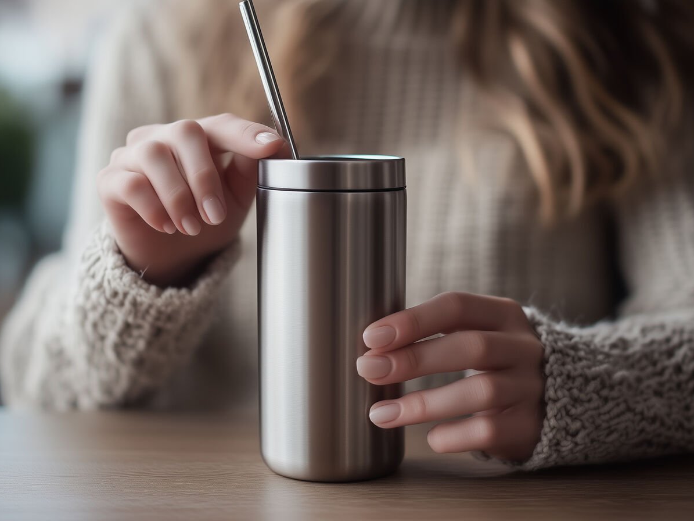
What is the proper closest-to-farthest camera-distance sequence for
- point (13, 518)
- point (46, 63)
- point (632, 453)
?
1. point (13, 518)
2. point (632, 453)
3. point (46, 63)

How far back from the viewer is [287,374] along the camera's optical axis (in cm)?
39

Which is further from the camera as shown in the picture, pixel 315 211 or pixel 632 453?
pixel 632 453

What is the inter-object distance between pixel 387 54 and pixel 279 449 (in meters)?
0.61

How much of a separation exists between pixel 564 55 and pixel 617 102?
3.2 inches

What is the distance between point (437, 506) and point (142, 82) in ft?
2.16

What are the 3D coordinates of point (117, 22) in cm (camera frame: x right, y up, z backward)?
(-29, 29, -92)

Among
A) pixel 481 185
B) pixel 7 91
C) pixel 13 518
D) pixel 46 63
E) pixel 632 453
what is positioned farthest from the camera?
pixel 46 63

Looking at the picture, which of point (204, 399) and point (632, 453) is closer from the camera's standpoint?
point (632, 453)

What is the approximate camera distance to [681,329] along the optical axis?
0.57 meters

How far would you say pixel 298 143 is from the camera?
2.83ft

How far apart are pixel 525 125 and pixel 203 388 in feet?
1.60

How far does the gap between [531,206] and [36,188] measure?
5.47 ft

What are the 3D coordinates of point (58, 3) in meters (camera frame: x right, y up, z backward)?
(-0.94, 0.83, -2.39)

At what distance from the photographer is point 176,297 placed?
49 centimetres

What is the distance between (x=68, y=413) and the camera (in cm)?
58

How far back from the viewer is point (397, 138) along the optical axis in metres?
0.90

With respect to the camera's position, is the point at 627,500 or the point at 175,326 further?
the point at 175,326

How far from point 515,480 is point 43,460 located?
0.29m

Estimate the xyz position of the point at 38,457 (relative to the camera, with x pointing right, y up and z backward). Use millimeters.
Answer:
(-195, -125, -465)

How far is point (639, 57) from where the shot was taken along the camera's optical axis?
0.92 metres

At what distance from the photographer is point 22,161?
2.04m

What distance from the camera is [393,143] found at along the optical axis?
903mm
